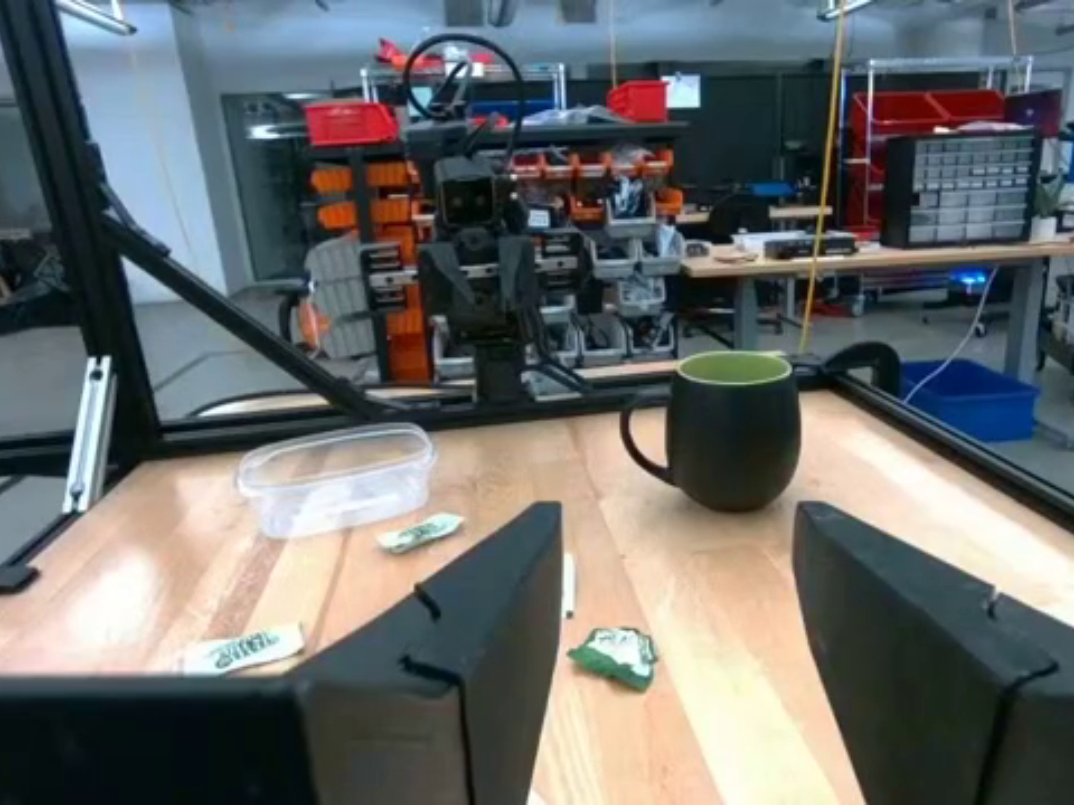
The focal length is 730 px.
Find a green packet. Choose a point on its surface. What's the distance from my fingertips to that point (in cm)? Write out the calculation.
Where the fingertips would meet: pixel (673, 526), depth ~ 10.9 cm
Green packet: pixel (614, 651), depth ~ 38.2 cm
Ahead = object depth - fingertip depth = 38.2 - 10.9 = 27.3 cm
Right of the fingertips ~ -0.5 cm
Down from the fingertips ~ 11.3 cm
Total distance = sqrt(ahead**2 + right**2 + down**2) = sqrt(27.3**2 + (-0.5)**2 + 11.3**2) = 29.6 cm
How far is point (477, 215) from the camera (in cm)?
61.3
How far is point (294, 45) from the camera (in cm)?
470.1
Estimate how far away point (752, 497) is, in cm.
52.2
